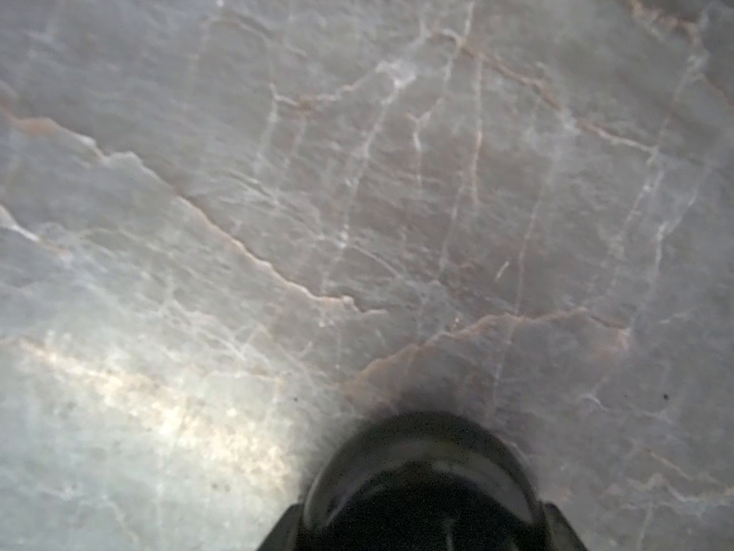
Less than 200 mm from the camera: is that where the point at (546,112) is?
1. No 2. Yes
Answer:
2
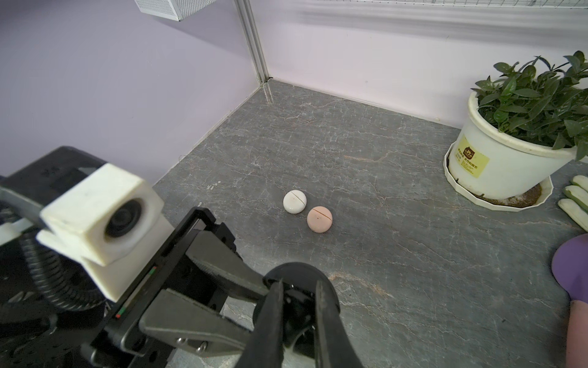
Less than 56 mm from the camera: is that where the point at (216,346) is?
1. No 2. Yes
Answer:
1
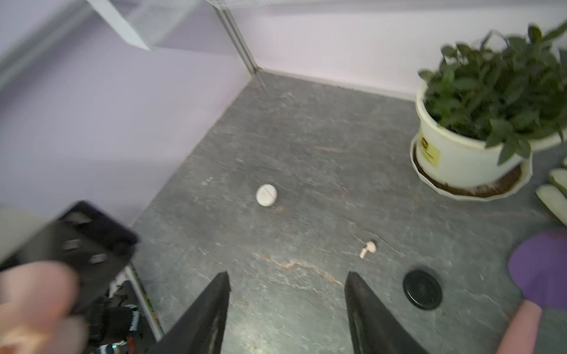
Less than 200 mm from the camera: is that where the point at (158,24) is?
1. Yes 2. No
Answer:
2
